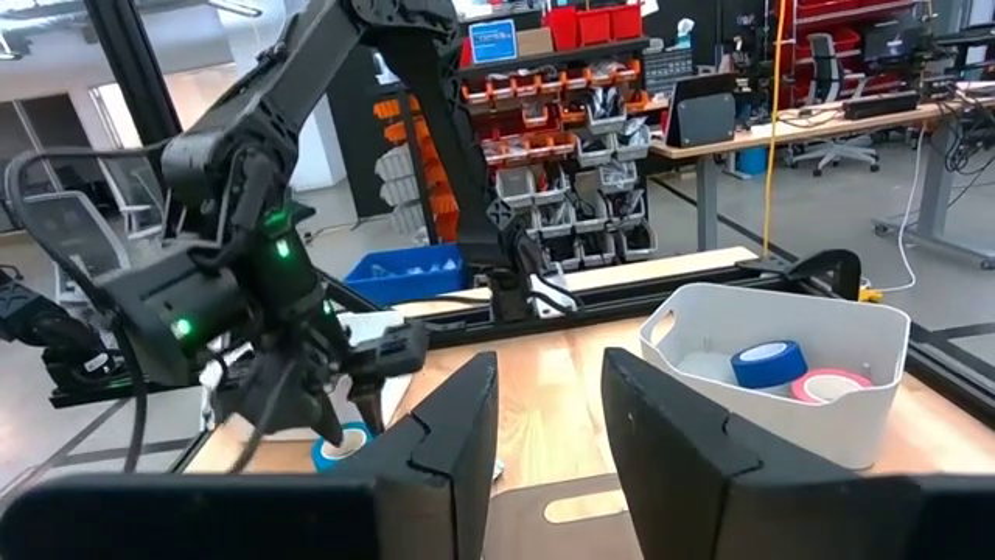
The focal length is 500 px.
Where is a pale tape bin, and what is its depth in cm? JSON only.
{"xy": [848, 333], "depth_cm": 45.0}
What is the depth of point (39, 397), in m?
2.700
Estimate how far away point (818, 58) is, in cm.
360.7
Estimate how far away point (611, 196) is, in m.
2.239
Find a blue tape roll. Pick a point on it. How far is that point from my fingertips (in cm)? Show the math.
Where the fingertips would meet: at (548, 368), depth ≈ 10.9 cm
Blue tape roll: at (768, 364), depth ≈ 45.2 cm
Forward = object depth - fingertip depth = 45.2 - 10.9 = 34.3 cm
Right of the fingertips ≈ 23.4 cm
Down from the fingertips ≈ 5.6 cm
Distance = √(forward² + right² + down²) = √(34.3² + 23.4² + 5.6²) = 41.9 cm
